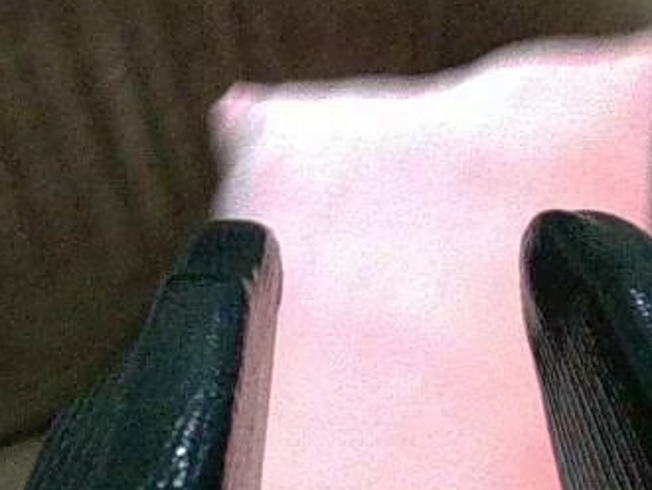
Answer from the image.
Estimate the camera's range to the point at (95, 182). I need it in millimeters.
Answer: 540 mm
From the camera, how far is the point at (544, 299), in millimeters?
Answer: 94 mm
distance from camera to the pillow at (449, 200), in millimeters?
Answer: 410 mm
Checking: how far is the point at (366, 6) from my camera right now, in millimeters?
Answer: 515 mm
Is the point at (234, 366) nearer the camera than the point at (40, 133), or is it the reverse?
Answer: the point at (234, 366)
